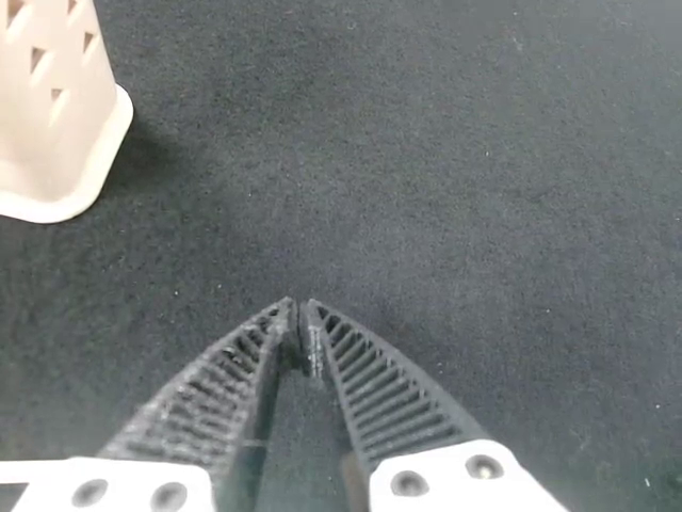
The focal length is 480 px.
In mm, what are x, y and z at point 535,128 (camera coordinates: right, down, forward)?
(100, -61, 243)

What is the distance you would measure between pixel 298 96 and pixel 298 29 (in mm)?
45

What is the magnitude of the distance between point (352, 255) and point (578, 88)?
0.539ft

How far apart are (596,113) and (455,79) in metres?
0.076

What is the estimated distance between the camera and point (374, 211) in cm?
20.8

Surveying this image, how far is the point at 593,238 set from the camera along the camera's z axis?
218 mm

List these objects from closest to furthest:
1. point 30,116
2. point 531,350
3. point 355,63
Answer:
point 30,116
point 531,350
point 355,63

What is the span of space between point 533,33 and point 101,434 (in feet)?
0.942

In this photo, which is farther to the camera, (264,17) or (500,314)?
(264,17)

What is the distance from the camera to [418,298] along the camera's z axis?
0.634 ft

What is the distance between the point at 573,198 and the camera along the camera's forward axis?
227 millimetres

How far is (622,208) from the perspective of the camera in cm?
22.8

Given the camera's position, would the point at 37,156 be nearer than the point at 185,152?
Yes

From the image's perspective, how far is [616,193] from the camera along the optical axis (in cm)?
23.2

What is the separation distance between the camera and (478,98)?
247mm

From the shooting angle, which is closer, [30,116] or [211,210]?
[30,116]

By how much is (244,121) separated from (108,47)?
7.5 cm

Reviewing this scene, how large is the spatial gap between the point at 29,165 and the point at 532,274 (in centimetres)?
19.6

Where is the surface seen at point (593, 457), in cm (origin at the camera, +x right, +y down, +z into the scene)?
(9.4, 7.5, 17.6)

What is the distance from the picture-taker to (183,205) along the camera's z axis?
197 millimetres

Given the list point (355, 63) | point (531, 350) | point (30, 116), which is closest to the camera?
point (30, 116)

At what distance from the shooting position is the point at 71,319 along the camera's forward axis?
0.561 ft

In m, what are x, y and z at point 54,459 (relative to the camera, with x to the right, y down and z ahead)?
(-0.088, 0.065, 0.151)
